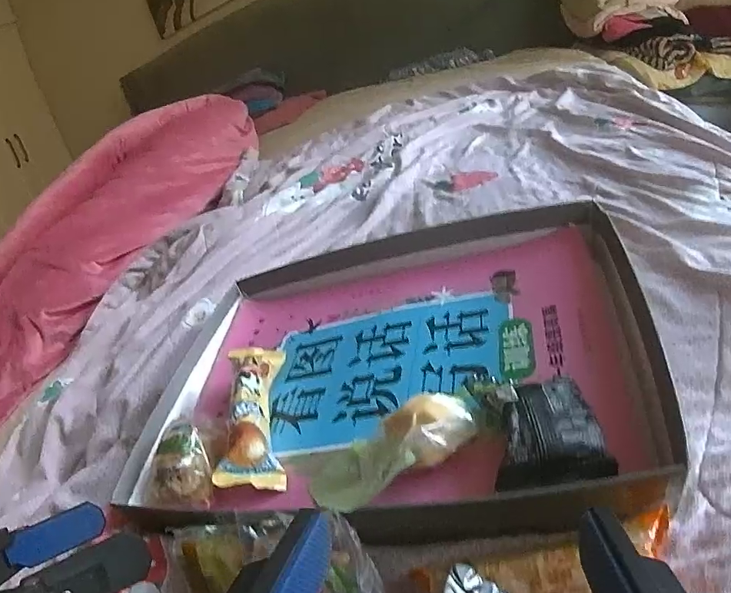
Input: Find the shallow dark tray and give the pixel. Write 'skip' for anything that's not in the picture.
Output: <649, 348>
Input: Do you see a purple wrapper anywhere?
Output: no
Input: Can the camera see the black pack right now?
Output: yes
